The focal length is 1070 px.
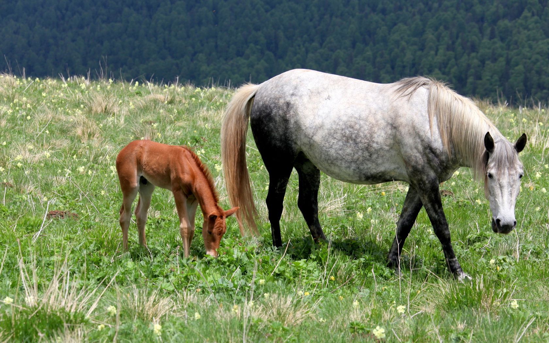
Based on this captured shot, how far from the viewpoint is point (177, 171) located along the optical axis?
1038 cm

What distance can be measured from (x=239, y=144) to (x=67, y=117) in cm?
911

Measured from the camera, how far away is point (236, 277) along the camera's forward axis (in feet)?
31.7

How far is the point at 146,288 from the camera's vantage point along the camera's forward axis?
27.9ft

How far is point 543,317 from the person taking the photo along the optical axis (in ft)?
28.5

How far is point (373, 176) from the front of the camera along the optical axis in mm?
11437

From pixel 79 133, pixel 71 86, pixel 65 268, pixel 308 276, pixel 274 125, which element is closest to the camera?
pixel 65 268

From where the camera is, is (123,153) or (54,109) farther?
(54,109)

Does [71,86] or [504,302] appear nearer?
[504,302]

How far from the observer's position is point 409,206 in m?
11.8

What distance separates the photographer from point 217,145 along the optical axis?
19.9 m

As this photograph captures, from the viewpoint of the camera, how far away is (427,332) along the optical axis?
7746mm

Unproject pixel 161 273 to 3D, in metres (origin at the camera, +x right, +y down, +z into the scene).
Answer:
(-1.04, 0.94, 9.89)

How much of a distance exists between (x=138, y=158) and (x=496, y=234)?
15.5ft

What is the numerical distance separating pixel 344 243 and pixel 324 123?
1.58 metres

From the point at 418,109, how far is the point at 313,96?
1.41 m

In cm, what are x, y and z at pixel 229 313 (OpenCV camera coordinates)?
(-32, 102, 771)

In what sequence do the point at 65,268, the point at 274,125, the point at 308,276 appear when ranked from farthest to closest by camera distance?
the point at 274,125 → the point at 308,276 → the point at 65,268

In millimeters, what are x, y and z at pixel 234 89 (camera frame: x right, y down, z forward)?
(-1248, -2562, 33437)

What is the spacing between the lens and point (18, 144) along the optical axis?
17.7m

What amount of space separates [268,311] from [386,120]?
3497 millimetres

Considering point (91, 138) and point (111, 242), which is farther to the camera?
point (91, 138)

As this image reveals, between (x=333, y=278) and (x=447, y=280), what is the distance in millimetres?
1396
